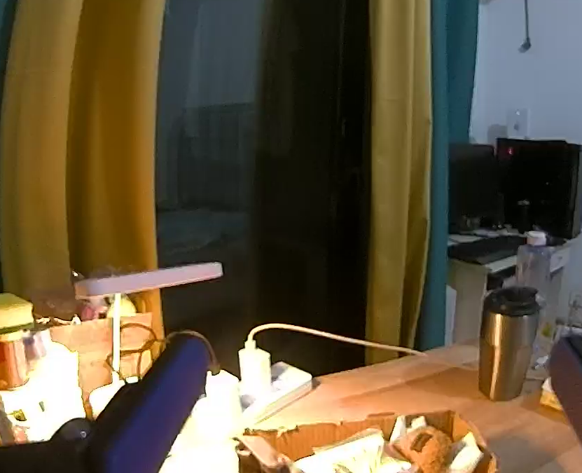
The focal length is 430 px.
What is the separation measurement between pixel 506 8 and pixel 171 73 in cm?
194.0

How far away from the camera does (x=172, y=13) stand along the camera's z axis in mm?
967

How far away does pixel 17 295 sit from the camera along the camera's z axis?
0.55 m

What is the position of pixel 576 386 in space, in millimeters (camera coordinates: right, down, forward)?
(69, 39, 84)

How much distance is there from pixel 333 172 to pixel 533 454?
107.1cm

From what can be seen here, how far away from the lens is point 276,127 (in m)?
1.28

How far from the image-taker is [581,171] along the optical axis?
1.60 metres

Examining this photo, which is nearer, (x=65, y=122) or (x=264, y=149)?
(x=65, y=122)

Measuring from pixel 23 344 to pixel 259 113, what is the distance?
3.236 feet

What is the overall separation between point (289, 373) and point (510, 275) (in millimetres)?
1163

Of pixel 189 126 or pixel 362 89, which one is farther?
pixel 362 89

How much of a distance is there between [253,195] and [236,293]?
0.930 ft

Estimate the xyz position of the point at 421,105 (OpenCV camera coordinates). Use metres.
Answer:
(0.360, -0.370, 1.123)

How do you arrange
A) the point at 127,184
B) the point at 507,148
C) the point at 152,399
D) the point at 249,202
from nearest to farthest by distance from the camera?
the point at 152,399 → the point at 127,184 → the point at 249,202 → the point at 507,148

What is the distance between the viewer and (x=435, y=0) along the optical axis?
1118 millimetres

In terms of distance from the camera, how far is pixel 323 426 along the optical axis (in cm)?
46.1

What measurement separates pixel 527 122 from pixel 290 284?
1.54 m

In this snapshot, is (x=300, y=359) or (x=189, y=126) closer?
(x=189, y=126)

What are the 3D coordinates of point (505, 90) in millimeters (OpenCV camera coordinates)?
(1130, -792, 1999)

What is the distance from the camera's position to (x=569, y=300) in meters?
1.91

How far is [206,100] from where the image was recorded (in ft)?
3.61

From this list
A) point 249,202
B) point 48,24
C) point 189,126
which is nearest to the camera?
point 48,24

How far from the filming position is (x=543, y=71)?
72.68 inches
